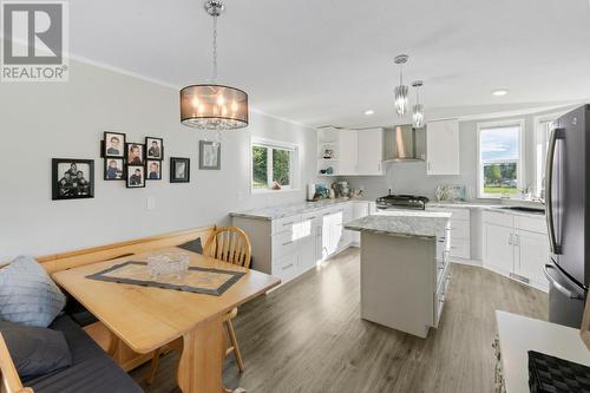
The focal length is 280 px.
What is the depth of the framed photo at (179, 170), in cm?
292.0
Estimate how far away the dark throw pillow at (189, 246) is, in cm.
287.5
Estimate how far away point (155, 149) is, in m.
2.697
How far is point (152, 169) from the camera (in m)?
2.699
